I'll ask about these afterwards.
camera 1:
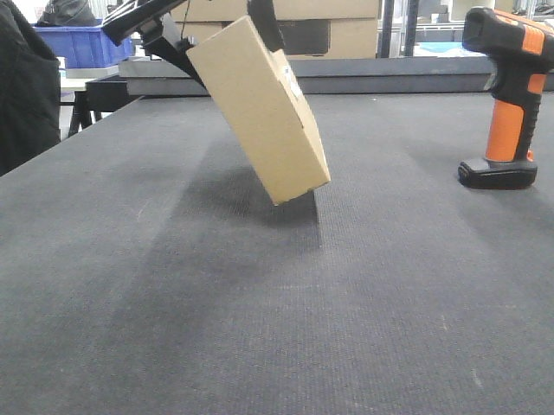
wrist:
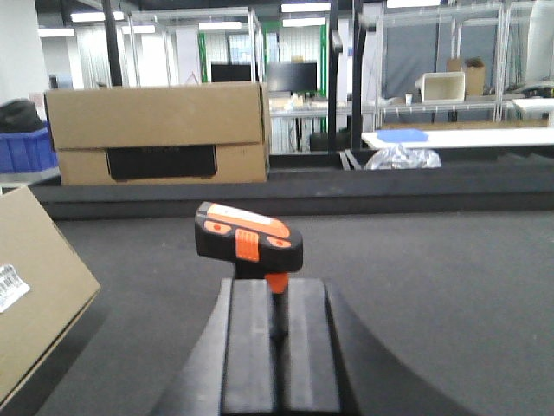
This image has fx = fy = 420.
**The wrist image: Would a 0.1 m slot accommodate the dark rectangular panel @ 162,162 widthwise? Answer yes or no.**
yes

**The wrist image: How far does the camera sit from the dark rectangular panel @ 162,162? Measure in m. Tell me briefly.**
Estimated at 0.999 m.

